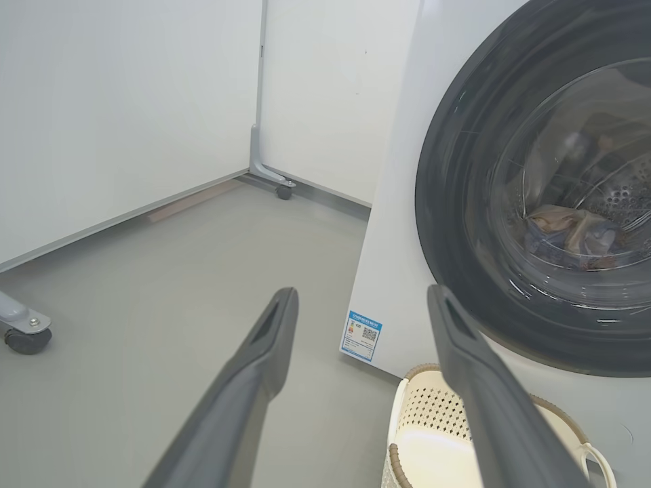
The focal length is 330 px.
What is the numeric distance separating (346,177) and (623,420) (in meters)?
0.814

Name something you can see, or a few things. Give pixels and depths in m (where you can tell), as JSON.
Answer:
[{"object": "glass", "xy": [635, 176]}, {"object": "clothes", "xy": [573, 234]}, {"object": "caster", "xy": [283, 191], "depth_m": 1.097}]

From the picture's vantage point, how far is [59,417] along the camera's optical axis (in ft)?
1.615

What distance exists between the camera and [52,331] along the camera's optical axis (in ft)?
1.981

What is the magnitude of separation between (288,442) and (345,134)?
2.491 ft

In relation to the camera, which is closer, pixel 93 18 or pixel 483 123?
pixel 483 123

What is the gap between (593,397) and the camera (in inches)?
16.88

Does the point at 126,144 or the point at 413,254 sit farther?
the point at 126,144

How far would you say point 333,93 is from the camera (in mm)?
902

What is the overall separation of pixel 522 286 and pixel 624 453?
1.053 feet

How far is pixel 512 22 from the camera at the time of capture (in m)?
0.275

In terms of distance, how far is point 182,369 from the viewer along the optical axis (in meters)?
0.583

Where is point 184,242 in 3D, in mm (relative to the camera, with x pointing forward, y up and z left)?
(860, 5, 350)

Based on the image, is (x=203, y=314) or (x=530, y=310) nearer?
(x=530, y=310)

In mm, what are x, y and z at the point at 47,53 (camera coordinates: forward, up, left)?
(566, 323, 471)

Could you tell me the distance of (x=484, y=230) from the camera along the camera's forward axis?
0.404 m

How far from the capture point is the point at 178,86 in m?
0.794

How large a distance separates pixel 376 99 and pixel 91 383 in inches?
33.15
